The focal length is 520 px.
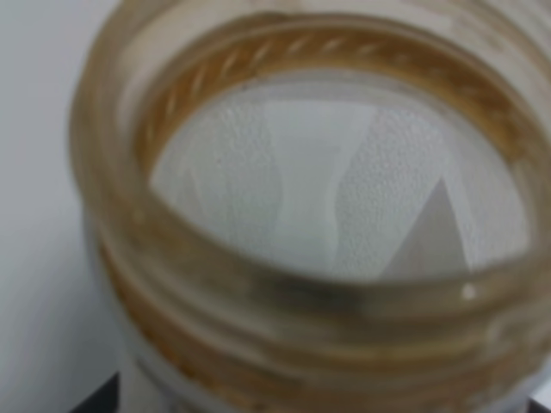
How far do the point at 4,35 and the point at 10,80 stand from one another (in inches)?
1.35

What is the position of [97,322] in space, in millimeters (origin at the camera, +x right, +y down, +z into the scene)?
(-58, 37, 171)

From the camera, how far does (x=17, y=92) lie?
0.23m

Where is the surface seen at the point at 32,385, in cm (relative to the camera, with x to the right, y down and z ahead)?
(-7.4, 5.4, 15.9)

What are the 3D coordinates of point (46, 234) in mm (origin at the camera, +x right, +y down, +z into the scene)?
(-83, 10, 190)

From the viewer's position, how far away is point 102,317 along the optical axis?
0.17m

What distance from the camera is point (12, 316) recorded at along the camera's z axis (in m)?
0.17

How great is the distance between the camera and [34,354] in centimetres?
16.4

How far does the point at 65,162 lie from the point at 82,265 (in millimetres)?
49

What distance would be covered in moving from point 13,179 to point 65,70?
63mm

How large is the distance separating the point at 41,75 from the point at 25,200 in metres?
0.07

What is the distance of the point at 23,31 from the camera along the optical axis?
0.26m

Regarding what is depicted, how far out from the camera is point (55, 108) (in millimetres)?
226

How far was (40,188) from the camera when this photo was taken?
202 mm

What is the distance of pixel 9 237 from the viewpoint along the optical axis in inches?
7.43

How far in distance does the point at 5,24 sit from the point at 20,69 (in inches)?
1.48

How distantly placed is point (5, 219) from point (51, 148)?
3.6 centimetres

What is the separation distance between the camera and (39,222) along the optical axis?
193 millimetres
